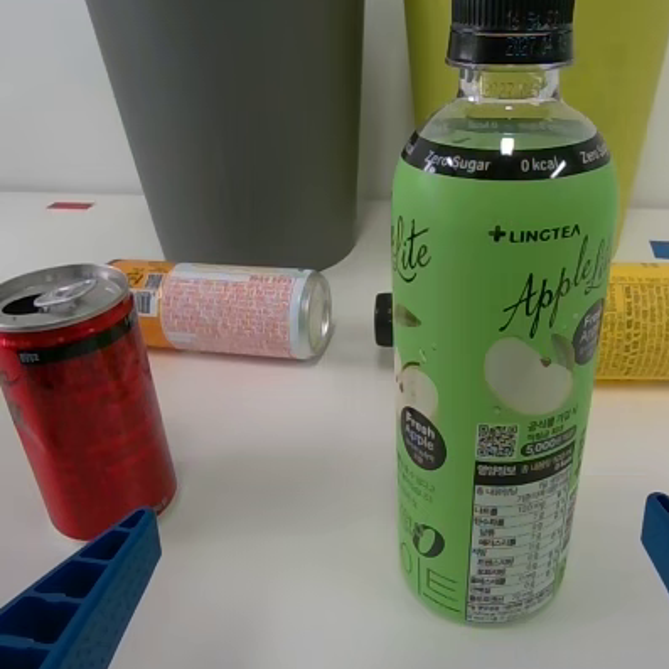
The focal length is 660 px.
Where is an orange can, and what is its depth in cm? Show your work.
Location: (228, 307)
Edges: (220, 354), (225, 264)
Apparent size = sqrt((225 - 220)^2 + (354 - 264)^2) = 90 px
True size: about 5.2 cm
Depth = focal length * true size / apparent size = 660 * 5.2 / 90 = 38.1 cm
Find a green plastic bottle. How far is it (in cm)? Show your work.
Location: (496, 412)
Edges: (391, 294), (605, 294)
Apparent size = 605 - 391 = 214 px
True size: about 6.0 cm
Depth = focal length * true size / apparent size = 660 * 6.0 / 214 = 18.5 cm
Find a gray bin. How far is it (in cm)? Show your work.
Location: (228, 93)
Edges: (113, 95), (359, 101)
Apparent size = sqrt((359 - 113)^2 + (101 - 95)^2) = 246 px
True size: about 16.6 cm
Depth = focal length * true size / apparent size = 660 * 16.6 / 246 = 44.5 cm
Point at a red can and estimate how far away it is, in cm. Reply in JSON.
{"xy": [76, 403], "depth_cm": 23.5}
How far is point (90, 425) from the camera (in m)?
0.242
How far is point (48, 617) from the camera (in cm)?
11.6
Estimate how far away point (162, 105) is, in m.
0.416
